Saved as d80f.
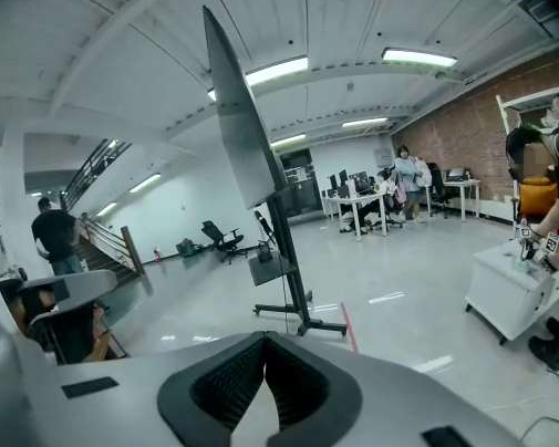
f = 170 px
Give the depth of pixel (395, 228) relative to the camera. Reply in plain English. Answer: It's 10.1 feet away.
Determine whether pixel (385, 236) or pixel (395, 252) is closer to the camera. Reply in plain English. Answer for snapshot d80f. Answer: It's pixel (395, 252).
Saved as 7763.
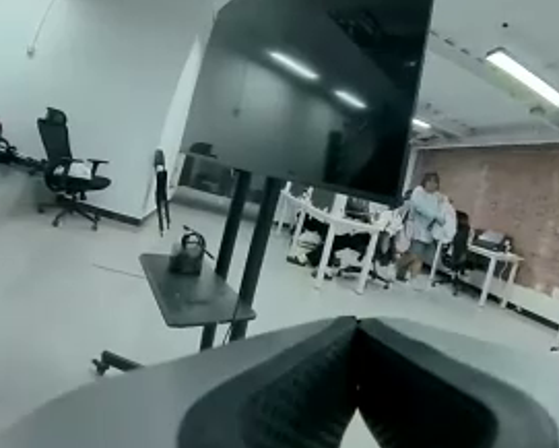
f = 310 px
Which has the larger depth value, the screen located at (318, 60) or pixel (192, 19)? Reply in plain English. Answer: Pixel (192, 19) is further away.
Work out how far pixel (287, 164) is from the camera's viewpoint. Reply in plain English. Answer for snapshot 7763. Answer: Pixel (287, 164) sits about 2.2 feet away.
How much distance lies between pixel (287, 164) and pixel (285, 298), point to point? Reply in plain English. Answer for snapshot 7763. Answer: Just about 7.3 feet.
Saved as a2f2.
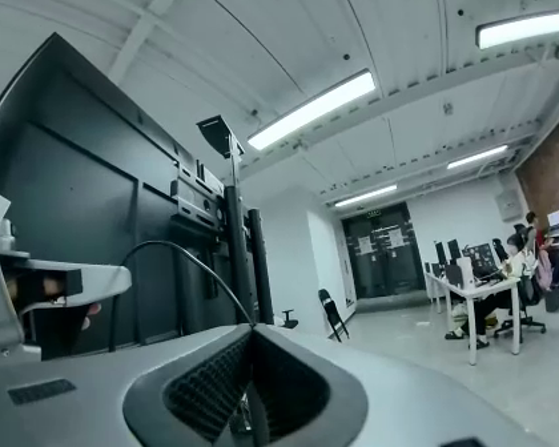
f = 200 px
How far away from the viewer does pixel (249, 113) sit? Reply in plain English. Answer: 6.3 feet.
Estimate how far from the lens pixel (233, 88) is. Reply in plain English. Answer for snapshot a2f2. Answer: 5.2 feet or so.
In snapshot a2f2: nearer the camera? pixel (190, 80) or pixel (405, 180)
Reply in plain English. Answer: The nearer one is pixel (190, 80).
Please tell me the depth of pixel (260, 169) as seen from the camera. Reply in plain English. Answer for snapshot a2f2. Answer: Approximately 9.1 feet.
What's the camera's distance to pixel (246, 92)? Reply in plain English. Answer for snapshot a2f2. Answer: Close to 5.5 feet.
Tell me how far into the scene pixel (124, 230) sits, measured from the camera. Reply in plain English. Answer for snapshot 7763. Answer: It's roughly 11.1 feet from the lens.
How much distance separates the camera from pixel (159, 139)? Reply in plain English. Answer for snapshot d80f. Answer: It's about 8.0 feet away.
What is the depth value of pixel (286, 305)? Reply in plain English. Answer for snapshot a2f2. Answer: 11.7 feet from the camera.
